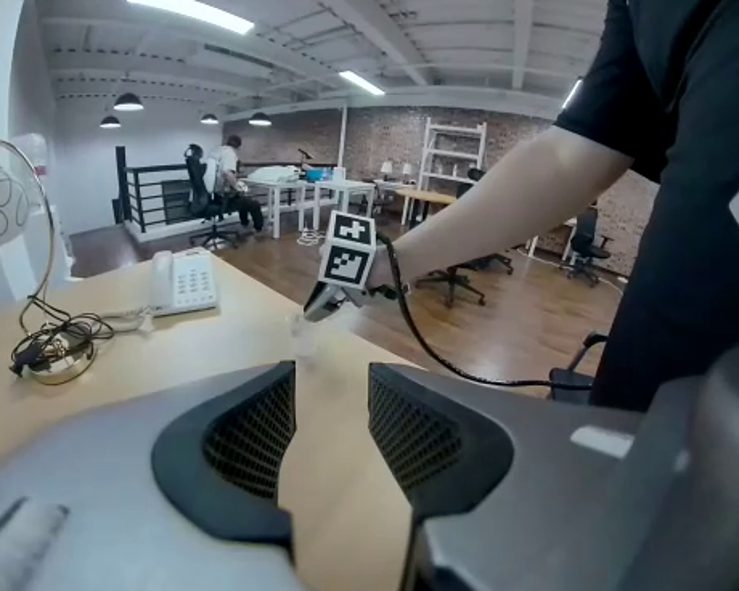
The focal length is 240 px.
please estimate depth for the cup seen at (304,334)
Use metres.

0.44 metres

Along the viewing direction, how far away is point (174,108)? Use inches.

129 inches

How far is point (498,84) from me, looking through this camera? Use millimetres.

3101 millimetres

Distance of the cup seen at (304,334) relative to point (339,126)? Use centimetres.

557 centimetres

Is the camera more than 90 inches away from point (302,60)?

Yep

